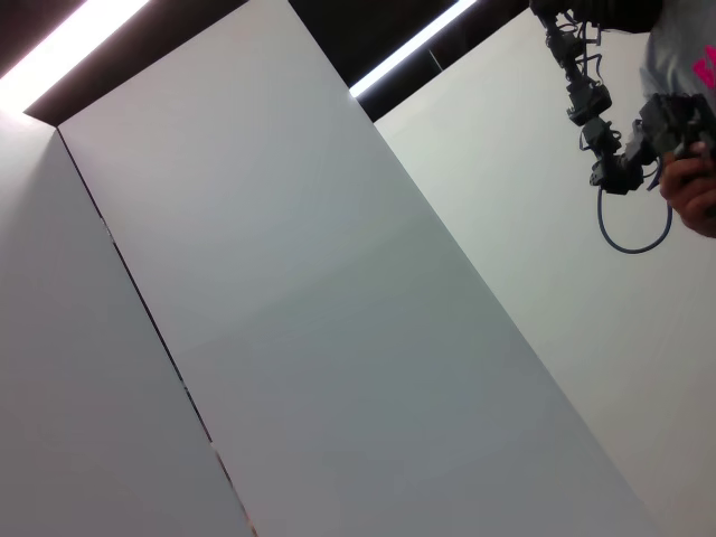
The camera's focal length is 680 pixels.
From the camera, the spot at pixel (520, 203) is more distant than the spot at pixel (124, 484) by 1775mm.
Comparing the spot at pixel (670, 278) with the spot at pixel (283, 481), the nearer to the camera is the spot at pixel (283, 481).
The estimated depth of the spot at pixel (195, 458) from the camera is 949mm.
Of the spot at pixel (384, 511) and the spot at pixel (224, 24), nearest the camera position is the spot at pixel (384, 511).
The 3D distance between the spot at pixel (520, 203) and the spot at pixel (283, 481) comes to 1852mm.
